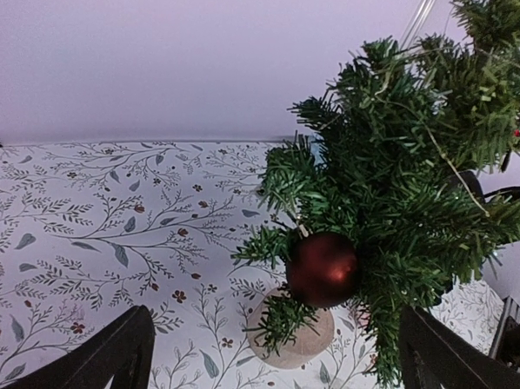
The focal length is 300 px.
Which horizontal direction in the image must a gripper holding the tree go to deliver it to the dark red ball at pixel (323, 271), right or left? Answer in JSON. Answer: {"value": "left"}
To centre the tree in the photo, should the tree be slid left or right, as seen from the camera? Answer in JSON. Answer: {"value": "left"}
